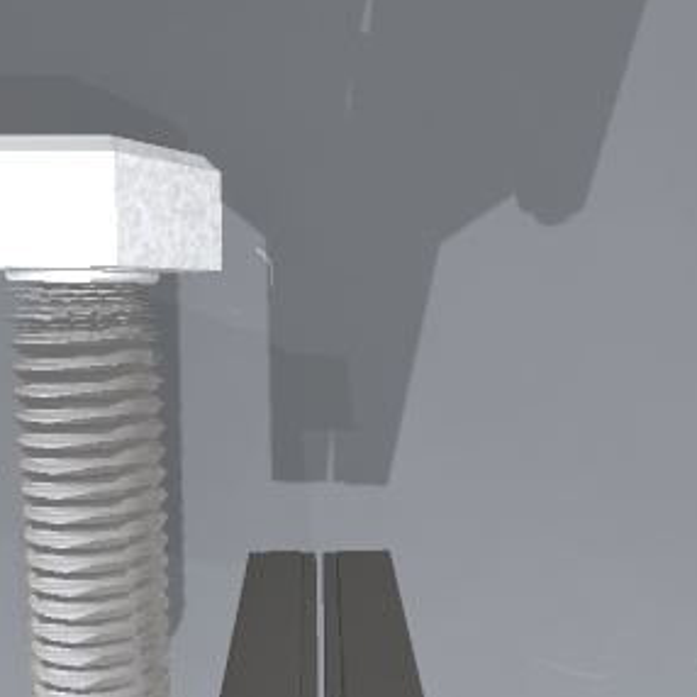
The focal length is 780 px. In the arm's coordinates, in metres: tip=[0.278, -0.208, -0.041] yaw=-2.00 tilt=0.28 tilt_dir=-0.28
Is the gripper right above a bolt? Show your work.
Bolt: pixel (88, 415)
Spot straight below the gripper: (326, 557)
Error right in the picture ≈ -0.029 m
Error up in the picture ≈ 0.026 m
Picture right, in the arm's axes = (cos(yaw), sin(yaw)) = (cos(-2.00), sin(-2.00)) = (-0.416, -0.909)
Picture up, in the arm's axes = (-sin(yaw), cos(yaw)) = (0.909, -0.416)
Move = error right · picture right + error up · picture up = -0.029 · (-0.416, -0.909) + 0.026 · (0.909, -0.416) = (0.036, 0.016) m
Goal = tip + move = (0.278, -0.208) + (0.036, 0.016) = (0.314, -0.192) m
Distance to move = √(0.036² + 0.016²) = 0.039 m
Lined up (within 0.02 m)? 0.039 ≥ 0.02, so no
